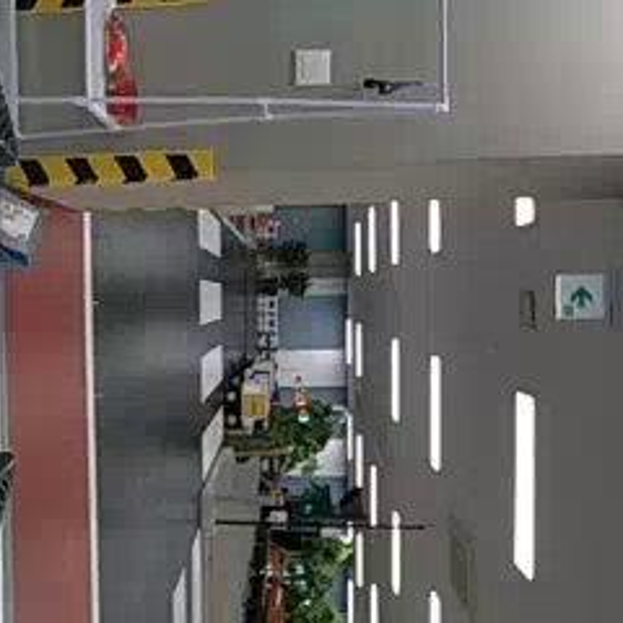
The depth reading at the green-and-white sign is 9 feet.
